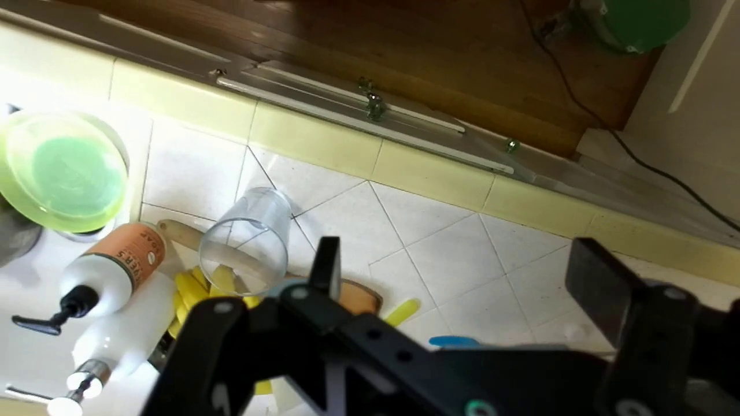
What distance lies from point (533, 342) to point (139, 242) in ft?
1.858

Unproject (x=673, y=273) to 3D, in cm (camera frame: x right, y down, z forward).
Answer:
(44.0, 9.4, 62.2)

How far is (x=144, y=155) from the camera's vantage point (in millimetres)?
508

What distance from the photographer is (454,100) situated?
1.416 m

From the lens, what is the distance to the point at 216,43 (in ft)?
4.240

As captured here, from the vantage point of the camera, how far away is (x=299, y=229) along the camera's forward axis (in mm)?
556

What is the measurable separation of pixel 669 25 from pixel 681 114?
27.0 centimetres

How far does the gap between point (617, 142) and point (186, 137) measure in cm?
124.1

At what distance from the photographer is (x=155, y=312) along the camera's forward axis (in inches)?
19.61

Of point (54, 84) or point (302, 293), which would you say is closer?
point (302, 293)

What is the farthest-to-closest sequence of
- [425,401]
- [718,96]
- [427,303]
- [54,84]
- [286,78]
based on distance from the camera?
[718,96]
[286,78]
[427,303]
[54,84]
[425,401]

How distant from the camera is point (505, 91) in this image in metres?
1.419

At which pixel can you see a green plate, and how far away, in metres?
[75, 167], 0.627 metres

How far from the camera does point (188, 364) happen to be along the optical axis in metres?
0.088

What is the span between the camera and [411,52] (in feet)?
4.423

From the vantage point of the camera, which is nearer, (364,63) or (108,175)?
(108,175)

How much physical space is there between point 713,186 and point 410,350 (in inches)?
52.96

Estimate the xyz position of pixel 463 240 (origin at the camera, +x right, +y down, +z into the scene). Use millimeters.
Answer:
(125, 43, 579)
